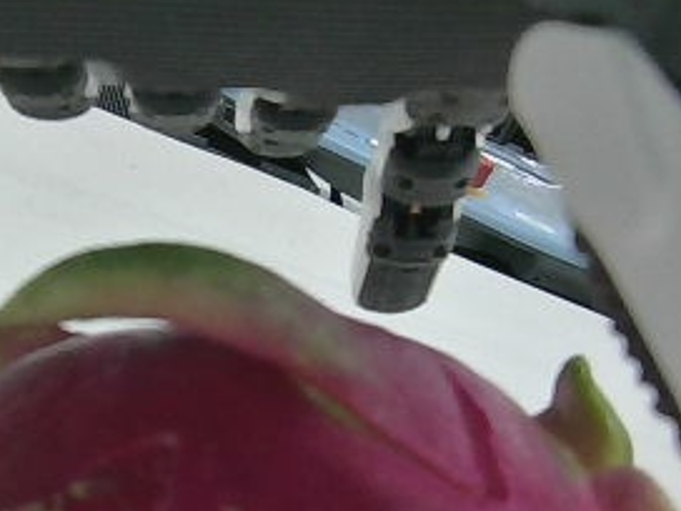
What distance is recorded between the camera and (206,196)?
518 millimetres

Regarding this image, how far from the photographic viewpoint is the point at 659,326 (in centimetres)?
8.1

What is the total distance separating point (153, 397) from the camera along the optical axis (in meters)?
0.130

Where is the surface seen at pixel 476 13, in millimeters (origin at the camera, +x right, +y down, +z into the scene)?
(10, -17, 88)

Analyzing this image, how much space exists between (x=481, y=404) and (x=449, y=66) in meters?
0.064

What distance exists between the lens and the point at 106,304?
133 millimetres

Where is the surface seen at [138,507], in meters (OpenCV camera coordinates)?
(-0.021, 0.027, 0.120)

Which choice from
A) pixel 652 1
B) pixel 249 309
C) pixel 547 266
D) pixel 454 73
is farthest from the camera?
pixel 547 266

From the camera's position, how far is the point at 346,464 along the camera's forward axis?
0.425 feet

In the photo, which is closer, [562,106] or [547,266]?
[562,106]

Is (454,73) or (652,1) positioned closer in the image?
(652,1)

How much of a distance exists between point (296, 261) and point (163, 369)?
367 millimetres

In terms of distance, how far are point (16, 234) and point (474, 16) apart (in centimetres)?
32.7

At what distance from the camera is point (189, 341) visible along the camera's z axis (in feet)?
0.444

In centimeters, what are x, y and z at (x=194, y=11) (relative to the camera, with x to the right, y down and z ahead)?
(-1.1, -1.8, 8.7)

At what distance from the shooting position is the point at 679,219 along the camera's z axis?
78 mm

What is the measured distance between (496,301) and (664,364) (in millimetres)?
502

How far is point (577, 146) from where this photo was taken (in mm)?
83

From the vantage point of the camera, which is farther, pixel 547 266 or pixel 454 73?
pixel 547 266

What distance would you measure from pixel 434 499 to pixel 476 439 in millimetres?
13

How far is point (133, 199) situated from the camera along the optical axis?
1.553 ft

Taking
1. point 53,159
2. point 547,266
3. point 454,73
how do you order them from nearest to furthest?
point 454,73
point 53,159
point 547,266

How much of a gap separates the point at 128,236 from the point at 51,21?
1.159 ft
